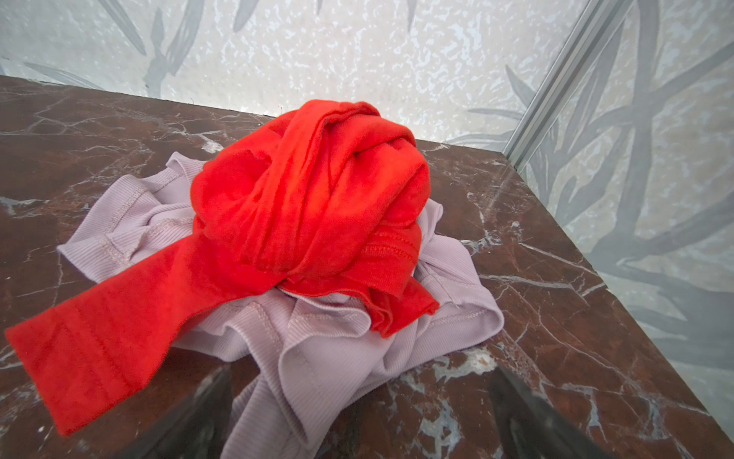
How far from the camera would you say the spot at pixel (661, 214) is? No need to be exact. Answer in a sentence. The z-distance from the camera to the spot at pixel (661, 214) is 28 centimetres.
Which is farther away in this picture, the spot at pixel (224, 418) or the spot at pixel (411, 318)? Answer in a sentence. Of the spot at pixel (224, 418) and the spot at pixel (411, 318), the one with the larger depth is the spot at pixel (411, 318).
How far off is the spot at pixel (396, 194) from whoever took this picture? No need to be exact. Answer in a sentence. From where the picture was taken, the spot at pixel (396, 194) is about 15 centimetres away.
